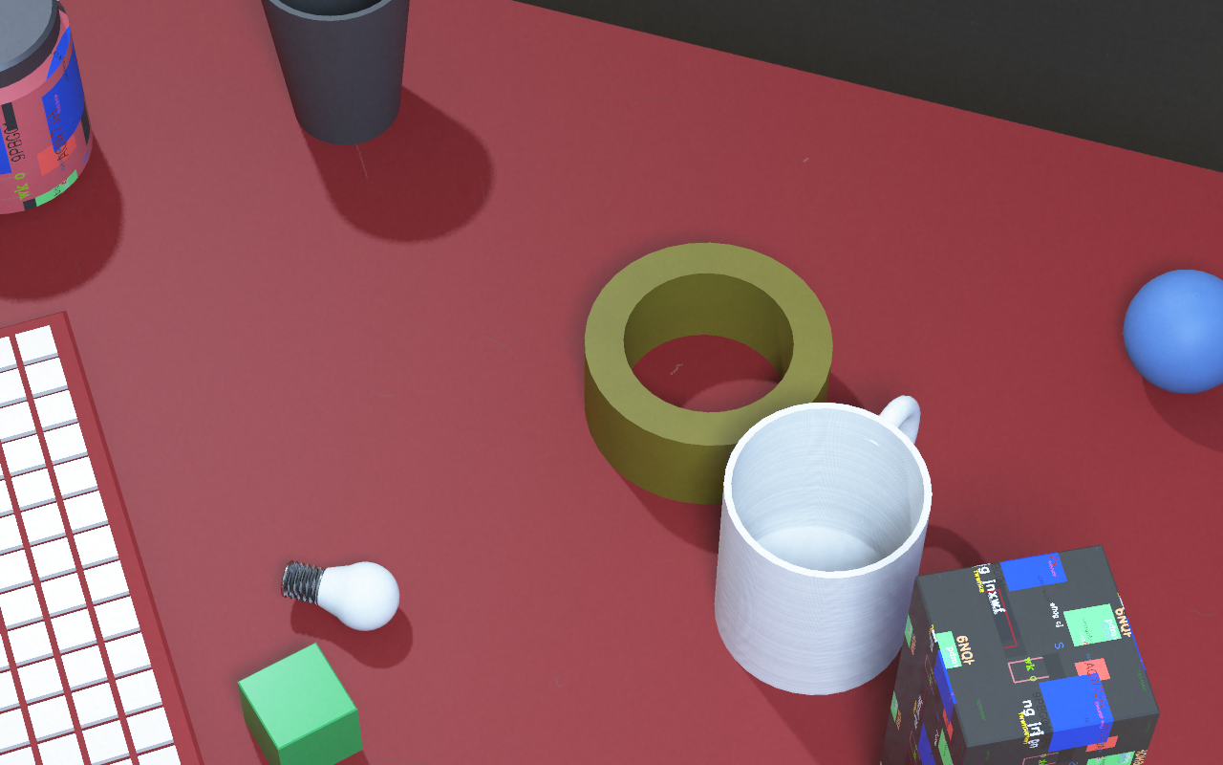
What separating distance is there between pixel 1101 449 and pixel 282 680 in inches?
15.31

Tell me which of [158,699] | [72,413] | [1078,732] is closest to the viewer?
[1078,732]

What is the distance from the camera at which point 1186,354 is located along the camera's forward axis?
1.314m

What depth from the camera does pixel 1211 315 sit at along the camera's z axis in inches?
51.68

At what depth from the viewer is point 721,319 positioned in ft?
4.459

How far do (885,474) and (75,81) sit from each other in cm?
42.9

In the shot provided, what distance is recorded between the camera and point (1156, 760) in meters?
1.247

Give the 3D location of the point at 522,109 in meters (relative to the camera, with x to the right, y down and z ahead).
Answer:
(-0.044, -0.134, 1.446)

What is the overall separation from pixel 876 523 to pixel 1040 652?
0.817 ft

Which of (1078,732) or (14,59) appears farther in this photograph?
(14,59)

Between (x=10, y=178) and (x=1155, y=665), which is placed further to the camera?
(x=10, y=178)

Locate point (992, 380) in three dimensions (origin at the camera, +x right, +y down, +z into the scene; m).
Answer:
(0.176, -0.001, 1.358)

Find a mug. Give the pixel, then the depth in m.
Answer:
(826, 520), 1.301 m

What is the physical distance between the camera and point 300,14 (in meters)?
1.343

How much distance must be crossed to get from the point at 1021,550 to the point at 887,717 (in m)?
0.106

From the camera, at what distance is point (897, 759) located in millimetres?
1142

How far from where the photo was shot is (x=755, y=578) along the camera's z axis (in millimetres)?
1206

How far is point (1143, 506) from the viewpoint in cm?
132.0
